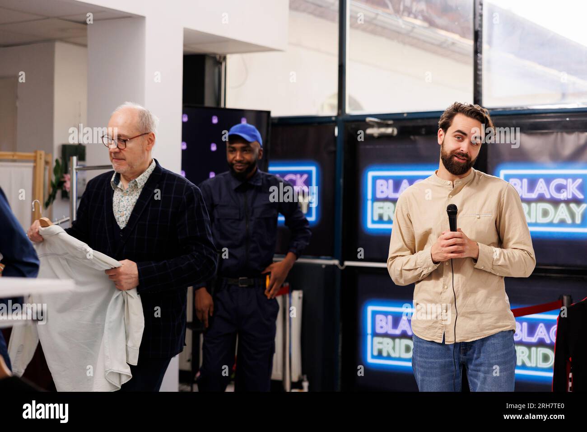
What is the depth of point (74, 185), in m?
3.92
